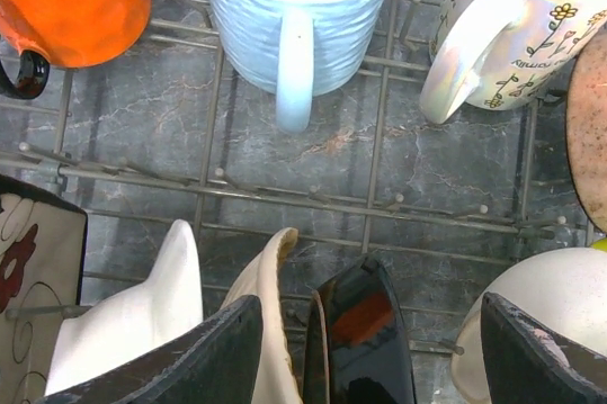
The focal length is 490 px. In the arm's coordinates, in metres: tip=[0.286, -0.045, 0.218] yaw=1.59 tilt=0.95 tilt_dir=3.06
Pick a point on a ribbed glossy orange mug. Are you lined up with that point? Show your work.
Ribbed glossy orange mug: at (71, 18)
Where the gripper would land if it went straight down: (361, 301)
Error right in the picture ≈ -0.139 m
Error up in the picture ≈ 0.142 m
Picture right, in the arm's axes = (cos(yaw), sin(yaw)) = (cos(1.59), sin(1.59)) = (-0.019, 1.000)
Picture up, in the arm's axes = (-sin(yaw), cos(yaw)) = (-1.000, -0.019)
Move = error right × picture right + error up × picture up = -0.139 × (-0.019, 1.000) + 0.142 × (-1.000, -0.019) = (-0.139, -0.142) m
New position = tip + move = (0.286, -0.045) + (-0.139, -0.142) = (0.147, -0.187) m
Length of the move = √((-0.139)² + (-0.142)²) = 0.199 m
Lined up (within 0.02 m)? 0.199 ≥ 0.02, so no
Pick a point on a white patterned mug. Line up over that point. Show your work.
White patterned mug: at (518, 19)
Where the gripper would land if it went straight down: (361, 301)
Error right in the picture ≈ 0.083 m
Error up in the picture ≈ 0.133 m
Picture right, in the arm's axes = (cos(yaw), sin(yaw)) = (cos(1.59), sin(1.59)) = (-0.019, 1.000)
Picture up, in the arm's axes = (-sin(yaw), cos(yaw)) = (-1.000, -0.019)
Move = error right × picture right + error up × picture up = 0.083 × (-0.019, 1.000) + 0.133 × (-1.000, -0.019) = (-0.135, 0.080) m
New position = tip + move = (0.286, -0.045) + (-0.135, 0.080) = (0.151, 0.035) m
Length of the move = √((-0.135)² + 0.080²) = 0.157 m
Already lined up (within 0.02 m)? 0.157 ≥ 0.02, so no
